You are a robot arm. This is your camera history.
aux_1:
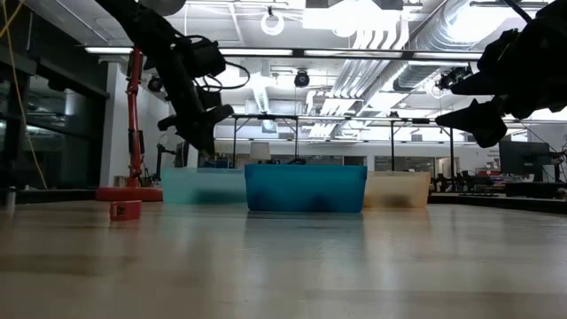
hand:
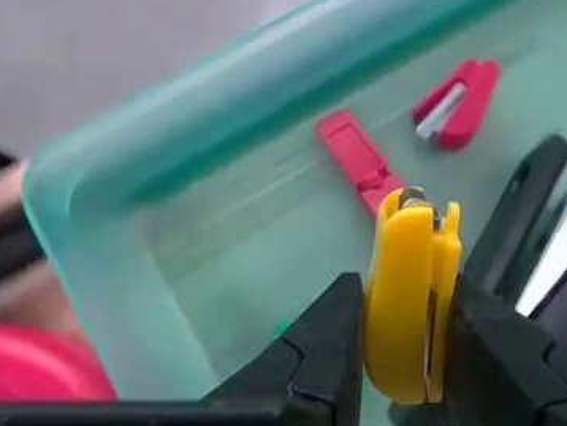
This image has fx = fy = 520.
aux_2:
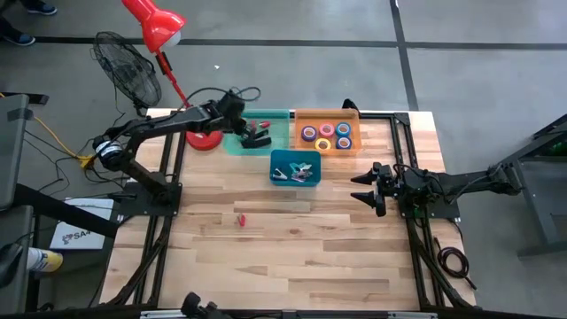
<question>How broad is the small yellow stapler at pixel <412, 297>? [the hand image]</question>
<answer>16 mm</answer>
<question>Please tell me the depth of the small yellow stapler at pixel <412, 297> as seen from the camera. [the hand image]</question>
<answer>92 mm</answer>
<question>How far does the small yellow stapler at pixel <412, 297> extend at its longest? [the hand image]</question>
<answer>39 mm</answer>
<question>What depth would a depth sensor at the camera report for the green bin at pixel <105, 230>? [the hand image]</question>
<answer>191 mm</answer>
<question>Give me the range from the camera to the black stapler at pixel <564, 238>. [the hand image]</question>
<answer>188 mm</answer>
